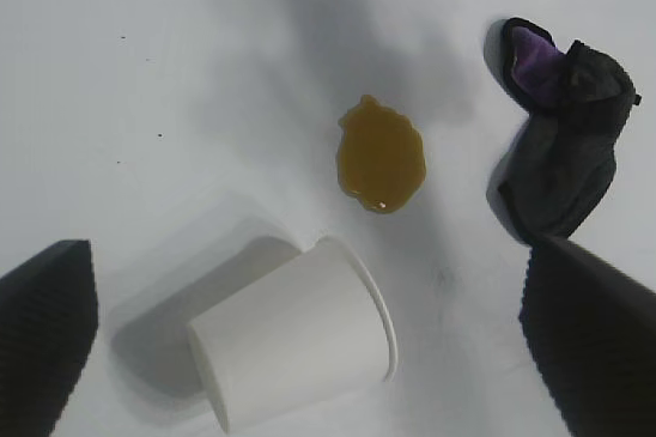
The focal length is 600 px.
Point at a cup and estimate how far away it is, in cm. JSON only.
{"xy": [291, 333], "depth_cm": 27.4}
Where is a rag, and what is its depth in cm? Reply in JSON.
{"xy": [563, 143], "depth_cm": 41.3}
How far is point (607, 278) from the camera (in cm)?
9.6
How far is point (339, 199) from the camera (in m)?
0.35
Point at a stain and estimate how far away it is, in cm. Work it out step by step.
Location: (382, 157)
Opposite edges: (338, 122), (417, 189)
Span in pixels = √((417 − 338)² + (189 − 122)²) = 104 px
Real span ≈ 6.6 cm
Depth = focal length × real span / span in pixels = 600 × 6.6 / 104 = 38.1 cm
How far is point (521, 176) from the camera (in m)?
0.40
